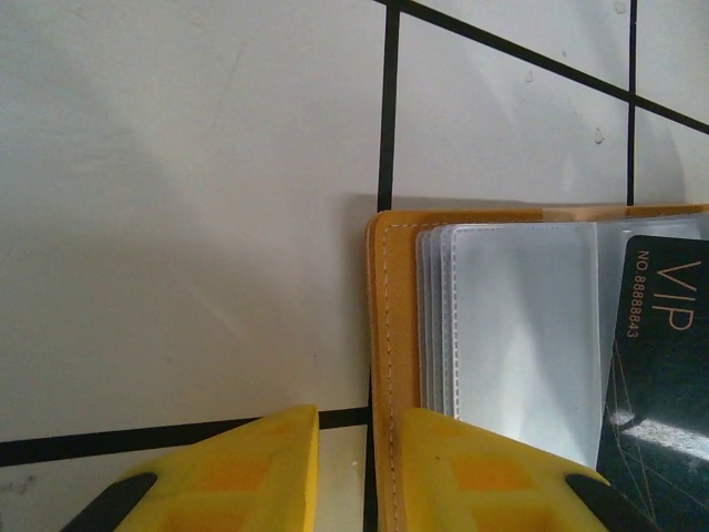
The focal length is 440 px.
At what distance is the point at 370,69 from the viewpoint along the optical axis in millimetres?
103

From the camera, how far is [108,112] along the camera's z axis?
77mm

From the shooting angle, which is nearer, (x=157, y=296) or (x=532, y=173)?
(x=157, y=296)

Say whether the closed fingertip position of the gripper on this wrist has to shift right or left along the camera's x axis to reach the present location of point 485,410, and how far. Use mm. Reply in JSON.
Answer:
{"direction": "right", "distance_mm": 30}

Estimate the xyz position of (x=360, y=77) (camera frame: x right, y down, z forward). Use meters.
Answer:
(0.002, -0.045, 0.102)

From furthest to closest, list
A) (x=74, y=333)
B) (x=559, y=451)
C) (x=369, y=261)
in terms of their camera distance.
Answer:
(x=559, y=451) → (x=369, y=261) → (x=74, y=333)

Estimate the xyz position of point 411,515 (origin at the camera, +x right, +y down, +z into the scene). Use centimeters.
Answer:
(1.1, 4.5, 7.9)

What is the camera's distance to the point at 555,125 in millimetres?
133

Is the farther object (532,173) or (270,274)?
(532,173)

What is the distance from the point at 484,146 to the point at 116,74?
0.09 meters

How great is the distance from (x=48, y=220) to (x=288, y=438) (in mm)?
55

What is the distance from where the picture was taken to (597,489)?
0.200 ft

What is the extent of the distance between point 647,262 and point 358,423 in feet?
0.31

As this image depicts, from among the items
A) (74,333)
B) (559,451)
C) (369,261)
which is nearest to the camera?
(74,333)

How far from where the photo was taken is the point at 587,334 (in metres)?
0.12

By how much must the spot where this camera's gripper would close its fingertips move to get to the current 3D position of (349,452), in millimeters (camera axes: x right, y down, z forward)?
(-2, 8, 5)

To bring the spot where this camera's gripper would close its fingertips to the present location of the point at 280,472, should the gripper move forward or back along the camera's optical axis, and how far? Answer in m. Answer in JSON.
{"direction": "back", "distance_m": 0.028}

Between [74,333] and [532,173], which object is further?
[532,173]

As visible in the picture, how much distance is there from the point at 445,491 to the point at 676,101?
0.18 metres

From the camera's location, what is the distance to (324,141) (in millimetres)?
97

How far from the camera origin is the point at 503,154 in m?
0.12

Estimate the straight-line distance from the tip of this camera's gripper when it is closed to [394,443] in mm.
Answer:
10

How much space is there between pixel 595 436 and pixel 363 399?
74 millimetres

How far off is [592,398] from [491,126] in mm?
82

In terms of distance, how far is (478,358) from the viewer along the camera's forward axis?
0.10 metres

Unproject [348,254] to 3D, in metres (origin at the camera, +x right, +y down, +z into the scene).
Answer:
(-0.001, -0.003, 0.099)

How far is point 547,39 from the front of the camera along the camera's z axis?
0.433 feet
